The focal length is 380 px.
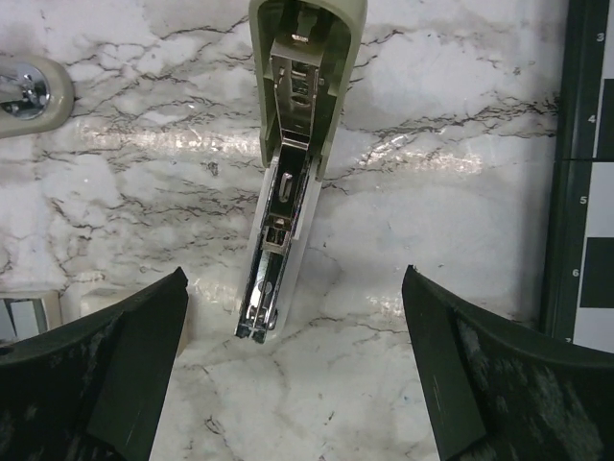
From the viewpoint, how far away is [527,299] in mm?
206

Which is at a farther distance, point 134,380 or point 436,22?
point 436,22

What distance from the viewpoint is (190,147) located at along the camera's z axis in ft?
0.661

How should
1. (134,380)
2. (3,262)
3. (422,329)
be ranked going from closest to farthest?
(134,380) < (422,329) < (3,262)

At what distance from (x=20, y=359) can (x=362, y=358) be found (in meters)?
0.174

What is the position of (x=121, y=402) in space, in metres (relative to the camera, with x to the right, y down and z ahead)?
(-0.049, 0.044, 0.097)

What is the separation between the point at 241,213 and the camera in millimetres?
205

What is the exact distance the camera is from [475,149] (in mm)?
196

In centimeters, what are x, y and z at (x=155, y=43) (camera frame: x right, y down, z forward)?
(-8.0, -9.8, 19.5)

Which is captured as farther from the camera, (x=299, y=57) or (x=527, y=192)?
(x=527, y=192)

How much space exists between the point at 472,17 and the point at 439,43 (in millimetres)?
20

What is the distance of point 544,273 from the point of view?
0.647ft

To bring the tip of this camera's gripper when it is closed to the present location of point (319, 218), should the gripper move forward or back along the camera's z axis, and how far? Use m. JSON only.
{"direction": "forward", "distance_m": 0.055}

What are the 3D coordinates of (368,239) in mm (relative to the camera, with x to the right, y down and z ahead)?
(32, 4, 205)

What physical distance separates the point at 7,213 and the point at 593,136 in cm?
30.7

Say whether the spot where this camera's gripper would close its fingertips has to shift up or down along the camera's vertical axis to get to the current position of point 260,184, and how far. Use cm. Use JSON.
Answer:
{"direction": "up", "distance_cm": 4.5}

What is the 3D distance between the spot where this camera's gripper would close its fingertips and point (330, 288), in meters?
0.064

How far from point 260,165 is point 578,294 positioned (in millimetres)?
173

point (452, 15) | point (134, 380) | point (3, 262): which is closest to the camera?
point (134, 380)

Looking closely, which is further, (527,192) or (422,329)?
(527,192)

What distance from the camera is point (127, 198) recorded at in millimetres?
207

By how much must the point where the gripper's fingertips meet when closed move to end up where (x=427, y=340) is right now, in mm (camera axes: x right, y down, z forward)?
(44, 15, -29)

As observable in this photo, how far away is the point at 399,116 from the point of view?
195 mm

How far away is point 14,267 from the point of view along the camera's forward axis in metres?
0.215

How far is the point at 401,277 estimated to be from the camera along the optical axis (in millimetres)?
207

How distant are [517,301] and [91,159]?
24.7cm

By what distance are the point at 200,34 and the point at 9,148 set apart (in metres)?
0.124
